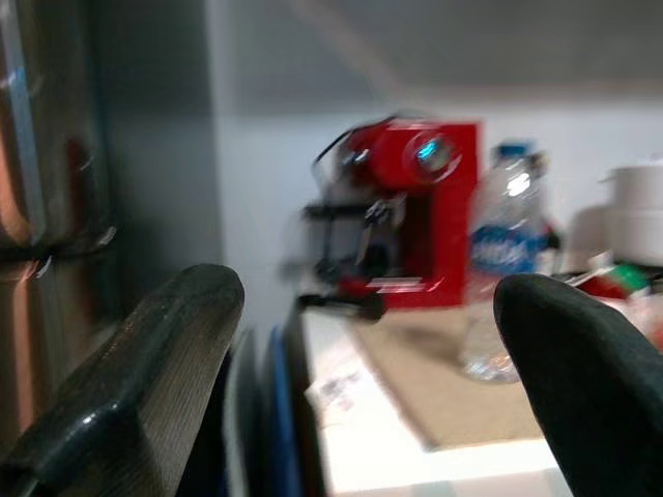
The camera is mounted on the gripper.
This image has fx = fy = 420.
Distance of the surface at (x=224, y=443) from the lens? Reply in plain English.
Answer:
Estimated at 17.1 inches.
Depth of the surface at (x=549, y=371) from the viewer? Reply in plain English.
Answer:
Roughly 3.2 inches.
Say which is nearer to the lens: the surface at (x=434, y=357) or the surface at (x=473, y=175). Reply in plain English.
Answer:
The surface at (x=434, y=357) sits closer.
